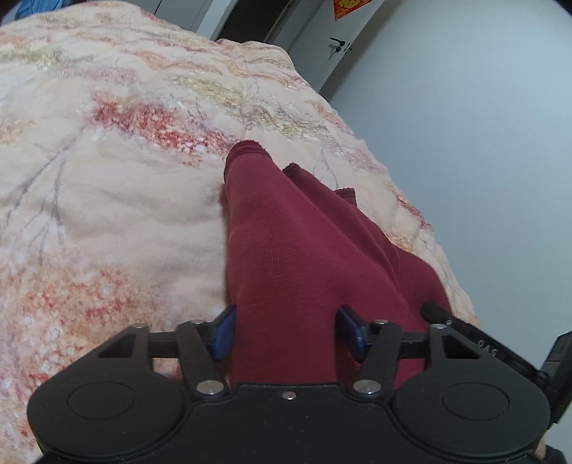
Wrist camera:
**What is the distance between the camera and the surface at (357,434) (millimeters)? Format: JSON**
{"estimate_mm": 45}

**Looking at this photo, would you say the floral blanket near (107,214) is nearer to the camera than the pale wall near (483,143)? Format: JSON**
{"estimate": true}

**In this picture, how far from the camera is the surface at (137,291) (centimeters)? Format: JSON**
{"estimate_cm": 14.1}

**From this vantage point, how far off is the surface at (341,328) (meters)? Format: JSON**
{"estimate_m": 0.127}

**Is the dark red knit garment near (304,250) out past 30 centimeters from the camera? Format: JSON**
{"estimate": false}

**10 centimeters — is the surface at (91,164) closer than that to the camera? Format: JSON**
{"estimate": false}

